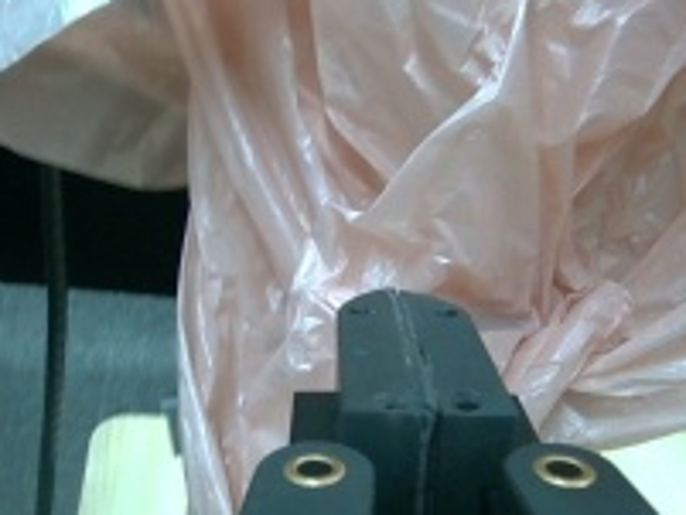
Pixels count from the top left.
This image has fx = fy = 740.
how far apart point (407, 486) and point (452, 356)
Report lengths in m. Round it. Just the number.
0.03
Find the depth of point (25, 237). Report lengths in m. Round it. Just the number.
1.25
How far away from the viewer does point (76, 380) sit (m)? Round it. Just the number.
1.33
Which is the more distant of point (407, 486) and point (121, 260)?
point (121, 260)
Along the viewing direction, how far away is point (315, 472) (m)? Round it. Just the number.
0.08
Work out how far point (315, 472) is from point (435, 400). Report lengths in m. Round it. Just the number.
0.02
